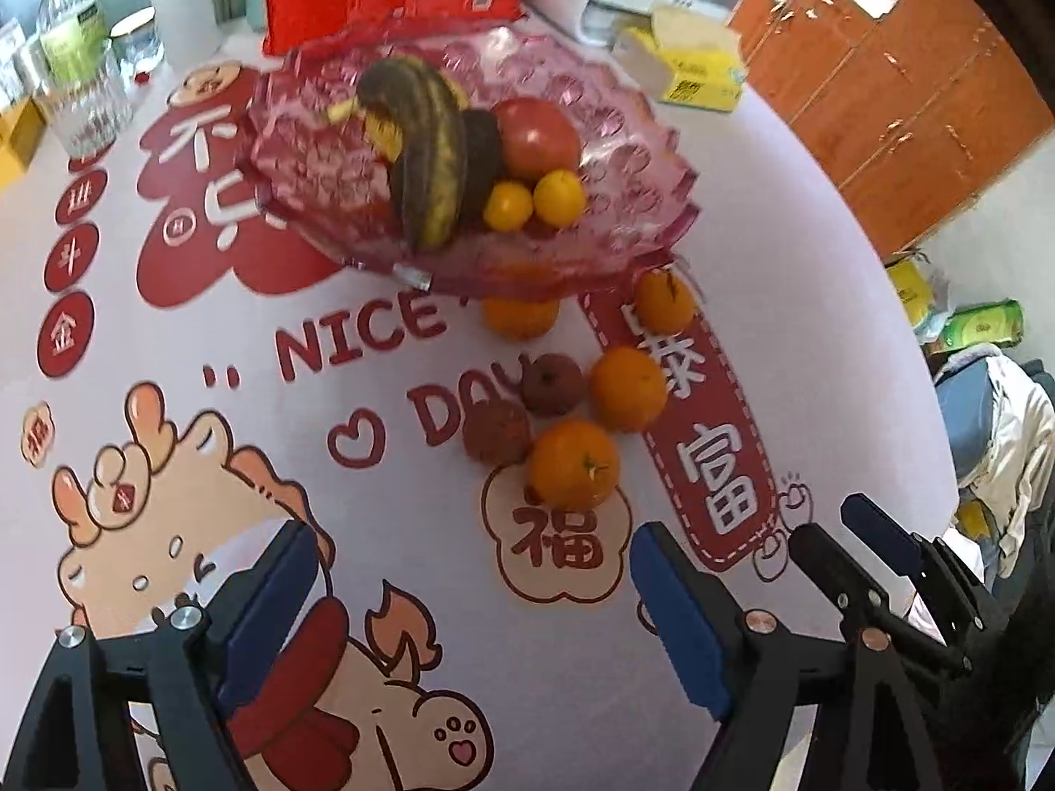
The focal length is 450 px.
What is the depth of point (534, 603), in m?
0.211
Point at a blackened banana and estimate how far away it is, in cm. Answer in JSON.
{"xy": [400, 90], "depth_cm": 17.6}
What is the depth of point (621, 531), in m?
0.229
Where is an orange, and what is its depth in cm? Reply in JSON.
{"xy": [574, 465], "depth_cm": 19.9}
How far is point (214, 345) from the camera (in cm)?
21.9
